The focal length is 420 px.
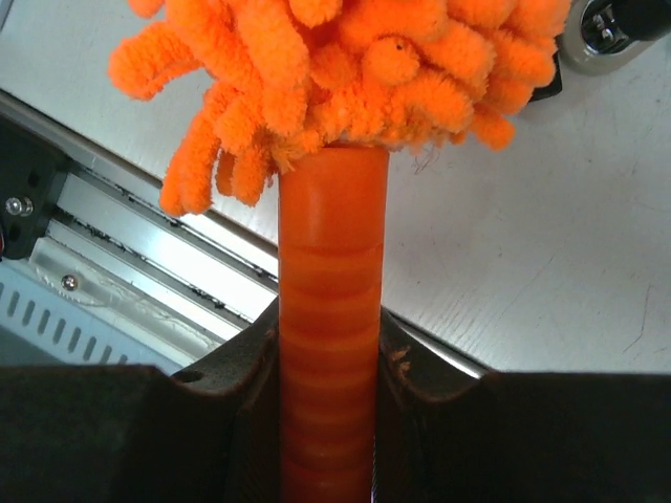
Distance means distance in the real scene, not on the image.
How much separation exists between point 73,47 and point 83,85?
0.76 inches

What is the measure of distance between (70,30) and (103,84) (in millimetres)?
31

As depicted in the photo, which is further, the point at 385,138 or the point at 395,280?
the point at 395,280

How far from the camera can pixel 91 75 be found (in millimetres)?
222

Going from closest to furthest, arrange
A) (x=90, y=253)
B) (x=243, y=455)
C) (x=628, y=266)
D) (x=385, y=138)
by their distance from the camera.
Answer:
1. (x=243, y=455)
2. (x=385, y=138)
3. (x=628, y=266)
4. (x=90, y=253)

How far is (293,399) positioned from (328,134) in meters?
0.058

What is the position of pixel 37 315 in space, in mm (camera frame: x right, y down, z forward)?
(-181, 36, 250)

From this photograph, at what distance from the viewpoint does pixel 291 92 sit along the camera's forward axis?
0.069m

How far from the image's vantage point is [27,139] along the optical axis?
224 mm

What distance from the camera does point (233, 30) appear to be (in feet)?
0.224

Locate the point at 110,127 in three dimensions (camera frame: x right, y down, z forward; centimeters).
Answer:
(-12.3, -7.1, 22.6)

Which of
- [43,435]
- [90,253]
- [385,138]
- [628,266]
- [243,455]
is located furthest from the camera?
[90,253]

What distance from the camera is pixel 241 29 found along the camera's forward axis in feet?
0.217

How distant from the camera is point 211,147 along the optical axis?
77mm

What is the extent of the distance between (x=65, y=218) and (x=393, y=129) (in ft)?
0.775

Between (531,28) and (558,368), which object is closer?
(531,28)

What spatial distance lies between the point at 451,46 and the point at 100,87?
0.716 feet

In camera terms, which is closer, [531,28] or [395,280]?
[531,28]

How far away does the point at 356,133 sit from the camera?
0.250ft

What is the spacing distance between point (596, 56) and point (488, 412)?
20.9 centimetres

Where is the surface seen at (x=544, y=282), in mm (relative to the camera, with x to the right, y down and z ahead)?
(108, 14, 213)

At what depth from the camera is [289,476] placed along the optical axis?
0.099m

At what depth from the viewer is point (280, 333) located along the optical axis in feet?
0.314
